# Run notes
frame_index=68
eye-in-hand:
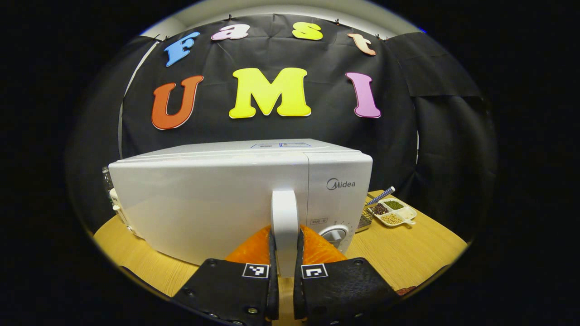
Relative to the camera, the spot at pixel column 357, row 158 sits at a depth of 123 mm.
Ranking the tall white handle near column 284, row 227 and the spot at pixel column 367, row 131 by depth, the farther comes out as the spot at pixel column 367, row 131.
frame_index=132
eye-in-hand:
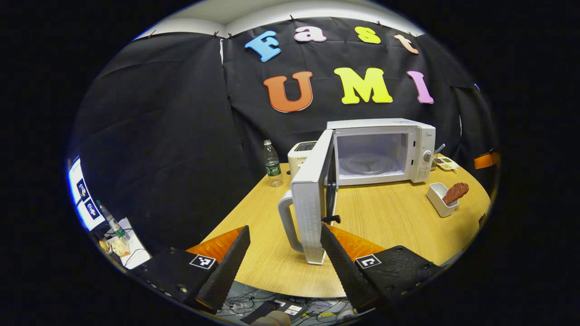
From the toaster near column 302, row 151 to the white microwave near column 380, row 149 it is 364 mm.
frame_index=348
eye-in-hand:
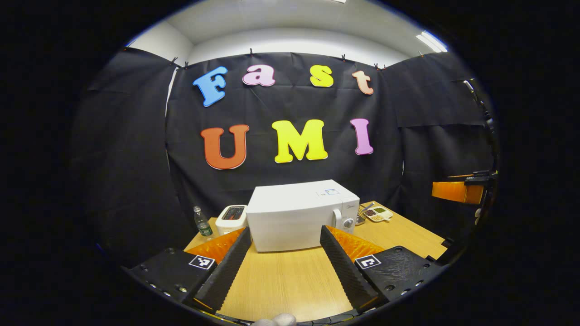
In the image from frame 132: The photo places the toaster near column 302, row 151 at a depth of 515 mm.
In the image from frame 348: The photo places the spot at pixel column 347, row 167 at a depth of 942 mm.
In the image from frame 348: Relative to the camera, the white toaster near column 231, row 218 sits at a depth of 493 mm.
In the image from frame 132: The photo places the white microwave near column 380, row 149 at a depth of 550 mm.
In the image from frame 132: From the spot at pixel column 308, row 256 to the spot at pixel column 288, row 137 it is 743 mm.
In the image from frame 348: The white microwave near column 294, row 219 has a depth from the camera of 437 mm.
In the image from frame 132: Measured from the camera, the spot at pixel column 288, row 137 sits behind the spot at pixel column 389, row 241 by 624 mm.
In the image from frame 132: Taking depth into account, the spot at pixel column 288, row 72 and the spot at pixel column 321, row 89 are 238 mm apart.
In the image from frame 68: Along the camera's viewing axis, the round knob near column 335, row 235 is 131 mm out.
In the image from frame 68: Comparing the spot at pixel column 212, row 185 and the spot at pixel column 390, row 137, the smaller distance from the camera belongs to the spot at pixel column 212, row 185.
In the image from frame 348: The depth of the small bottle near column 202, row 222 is 463 mm.
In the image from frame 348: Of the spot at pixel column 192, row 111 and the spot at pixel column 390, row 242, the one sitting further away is the spot at pixel column 192, row 111.
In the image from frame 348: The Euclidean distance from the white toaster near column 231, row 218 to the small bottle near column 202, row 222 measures 128 mm.
